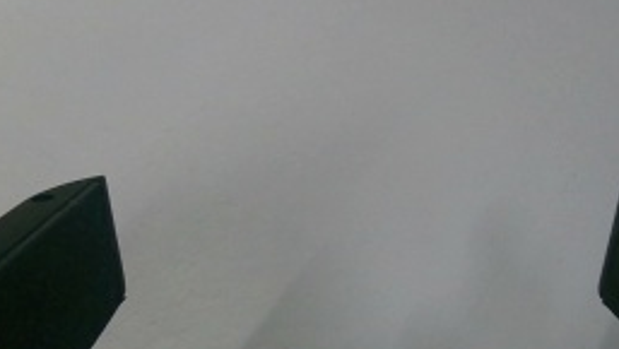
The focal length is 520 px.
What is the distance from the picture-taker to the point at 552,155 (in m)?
0.15

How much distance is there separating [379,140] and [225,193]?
0.05 metres

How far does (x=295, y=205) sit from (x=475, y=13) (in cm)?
9.9

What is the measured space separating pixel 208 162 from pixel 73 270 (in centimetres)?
8.4

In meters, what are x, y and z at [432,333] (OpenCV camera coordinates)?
(0.030, 0.038, 0.123)

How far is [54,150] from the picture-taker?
0.18 metres

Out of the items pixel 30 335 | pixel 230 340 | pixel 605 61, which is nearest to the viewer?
pixel 30 335

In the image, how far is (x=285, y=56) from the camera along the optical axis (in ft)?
0.61

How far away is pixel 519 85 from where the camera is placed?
0.17 meters

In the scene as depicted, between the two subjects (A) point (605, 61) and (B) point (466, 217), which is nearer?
(B) point (466, 217)

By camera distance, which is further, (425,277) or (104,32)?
(104,32)

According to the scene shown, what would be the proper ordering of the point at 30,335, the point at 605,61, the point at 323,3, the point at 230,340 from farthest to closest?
1. the point at 323,3
2. the point at 605,61
3. the point at 230,340
4. the point at 30,335

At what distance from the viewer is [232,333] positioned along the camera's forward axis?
0.13 meters

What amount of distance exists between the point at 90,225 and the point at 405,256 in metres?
0.08

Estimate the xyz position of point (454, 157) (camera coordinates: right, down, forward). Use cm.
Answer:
(4.2, -0.5, 15.2)

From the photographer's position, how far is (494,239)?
0.14m

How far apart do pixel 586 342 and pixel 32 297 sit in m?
0.11

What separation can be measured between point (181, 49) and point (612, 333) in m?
0.17

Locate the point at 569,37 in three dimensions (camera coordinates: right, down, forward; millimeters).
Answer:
(87, -46, 174)

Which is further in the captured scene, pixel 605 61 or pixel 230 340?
pixel 605 61

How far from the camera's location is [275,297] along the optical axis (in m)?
0.13

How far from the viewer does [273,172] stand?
0.16 meters

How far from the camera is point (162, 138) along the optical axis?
0.567 feet
